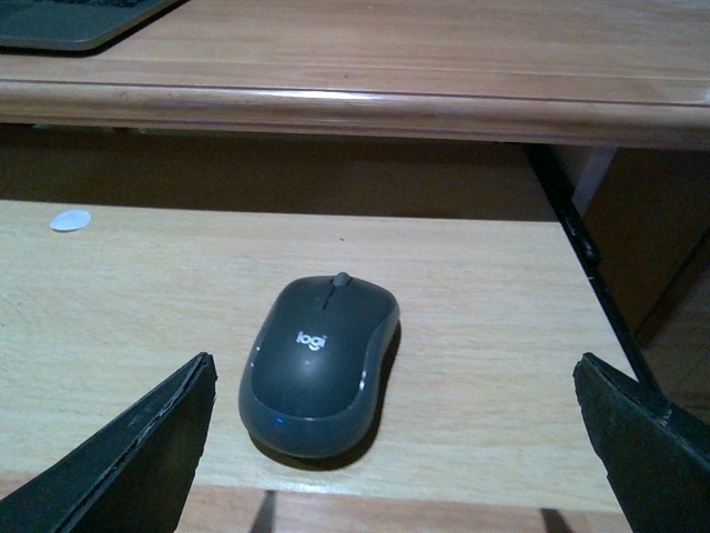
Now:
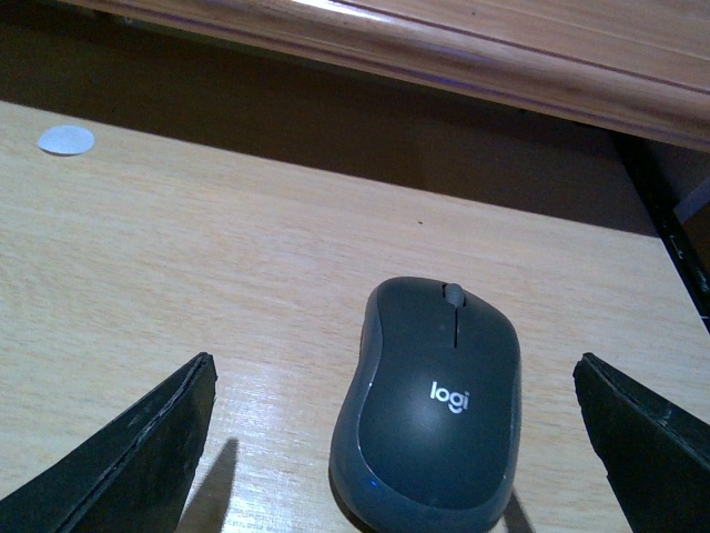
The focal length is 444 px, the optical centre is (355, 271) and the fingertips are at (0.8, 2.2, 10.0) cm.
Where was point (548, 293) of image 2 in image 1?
[447, 277]
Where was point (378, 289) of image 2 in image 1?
[286, 286]
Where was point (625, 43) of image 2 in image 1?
[474, 75]
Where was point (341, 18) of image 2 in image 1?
[243, 98]
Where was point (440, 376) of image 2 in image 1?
[306, 328]
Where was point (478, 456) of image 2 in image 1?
[333, 378]
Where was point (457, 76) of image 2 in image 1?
[339, 122]
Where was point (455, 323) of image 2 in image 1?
[329, 295]
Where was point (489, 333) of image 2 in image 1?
[357, 298]
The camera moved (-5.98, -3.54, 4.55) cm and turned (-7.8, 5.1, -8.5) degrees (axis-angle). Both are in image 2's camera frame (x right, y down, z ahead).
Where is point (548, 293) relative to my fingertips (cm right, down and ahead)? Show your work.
Same point in image 1: (447, 277)
Lens distortion: small
Without the rotation = (447, 277) rotated by (7.8, -5.1, 8.5) degrees = (409, 227)
Disparity in x = 409 - 548 = -139 px
Pixels from centre = 409 - 355 = 54 px
Depth = (focal length * move right - pixels from centre * move ahead) / disparity = (444 * (-5.98) - 54 * 4.55) / (-139) = (-2655.12 - 245.7) / (-139) = -2900.82 / (-139) = 20.9 cm
Right of the camera = (x - centre x) * depth / focal length = (548 - 355) * 20.9 / 444 = 9.1 cm
Down from the camera = (y - centre y) * depth / focal length = (293 - 271) * 20.9 / 444 = 1.0 cm
Offset = (right, down, depth) - fingertips = (9.1, 1.0, 20.9) - (0.8, 2.2, 10.0) = (8.3, -1.2, 10.9) cm
Would the fingertips close on that exact spot? no
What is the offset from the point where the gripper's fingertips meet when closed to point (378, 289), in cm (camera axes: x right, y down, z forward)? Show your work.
Same point in image 1: (286, 286)
Lens distortion: small
Without the rotation = (286, 286) rotated by (7.8, -5.1, 8.5) degrees = (247, 212)
Disparity in x = 247 - 378 = -131 px
Pixels from centre = 247 - 355 = -108 px
Depth = (focal length * move right - pixels from centre * move ahead) / disparity = (444 * (-5.98) - (-108) * 4.55) / (-131) = (-2655.12 - (-491.4)) / (-131) = -2163.72 / (-131) = 16.5 cm
Right of the camera = (x - centre x) * depth / focal length = (378 - 355) * 16.5 / 444 = 0.9 cm
Down from the camera = (y - centre y) * depth / focal length = (289 - 271) * 16.5 / 444 = 0.7 cm
Offset = (right, down, depth) - fingertips = (0.9, 0.7, 16.5) - (0.8, 2.2, 10.0) = (0.1, -1.5, 6.5) cm
Would the fingertips close on that exact spot? no
